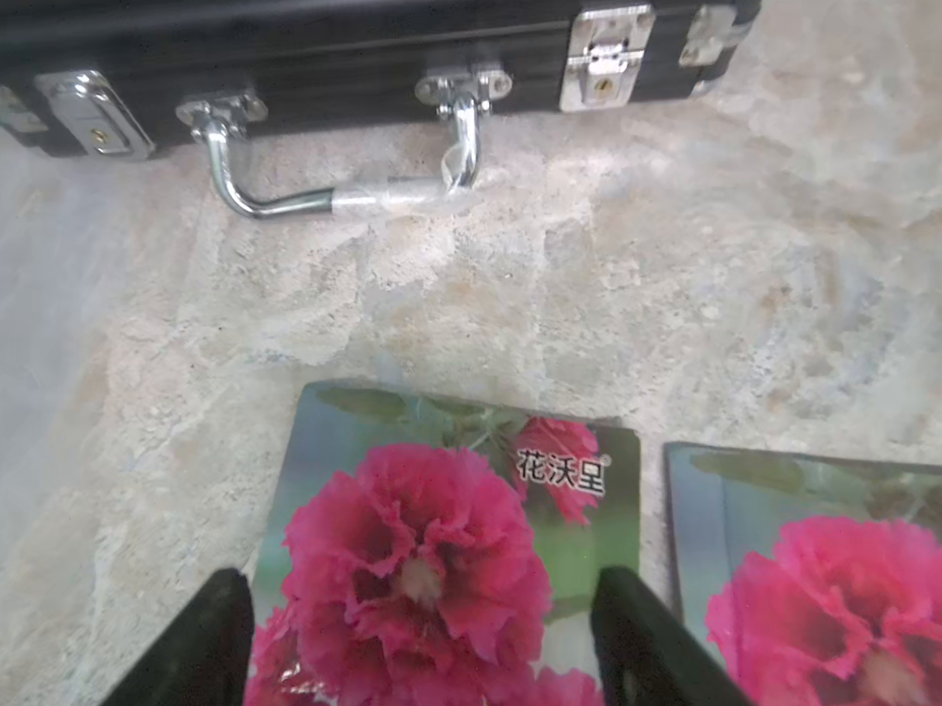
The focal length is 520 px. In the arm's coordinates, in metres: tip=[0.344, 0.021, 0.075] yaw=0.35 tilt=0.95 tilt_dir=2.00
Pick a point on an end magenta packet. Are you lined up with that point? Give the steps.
End magenta packet: at (451, 524)
Where the gripper would land, going straight down: (445, 584)
Offset right in the image ≈ 0.002 m
Offset up in the image ≈ 0.015 m
Image right, in the arm's axes = (cos(yaw), sin(yaw)) = (cos(0.35), sin(0.35)) = (0.939, 0.343)
Image up, in the arm's axes = (-sin(yaw), cos(yaw)) = (-0.343, 0.939)
Move = offset right × image right + offset up × image up = 0.002 × (0.939, 0.343) + 0.015 × (-0.343, 0.939) = (-0.003, 0.015) m
Target = tip + move = (0.344, 0.021) + (-0.003, 0.015) = (0.341, 0.036) m
Length of the move = √((-0.003)² + 0.015²) = 0.015 m
Lined up (within 0.02 m)? 0.015 < 0.02, so yes
